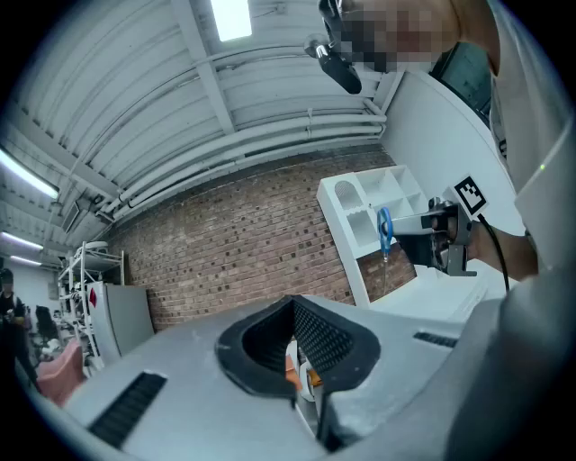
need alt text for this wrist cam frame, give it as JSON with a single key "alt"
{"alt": "Tilted fisheye view from a gripper camera showing a room with a brick wall, a white ceiling with pipes, and a person at the right."}

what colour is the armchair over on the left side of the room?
It's pink.

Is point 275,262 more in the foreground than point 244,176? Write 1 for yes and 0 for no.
1

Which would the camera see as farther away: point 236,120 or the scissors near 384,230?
point 236,120

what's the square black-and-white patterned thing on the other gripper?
A fiducial marker tag

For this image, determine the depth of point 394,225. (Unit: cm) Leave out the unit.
19.0

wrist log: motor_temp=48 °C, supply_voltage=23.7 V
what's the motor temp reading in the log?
The motor temp reads 48 °C.

